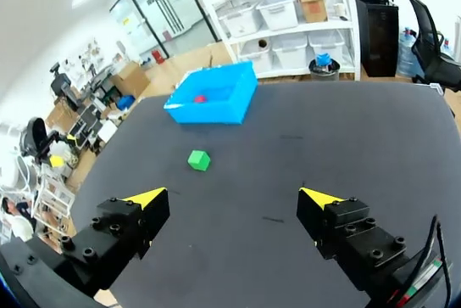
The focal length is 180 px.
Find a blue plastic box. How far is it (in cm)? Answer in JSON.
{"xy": [227, 86], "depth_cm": 54.1}
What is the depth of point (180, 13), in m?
3.061
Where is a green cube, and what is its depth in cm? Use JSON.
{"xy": [198, 159], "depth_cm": 34.7}
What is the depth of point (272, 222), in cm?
24.2
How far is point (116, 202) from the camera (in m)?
0.063
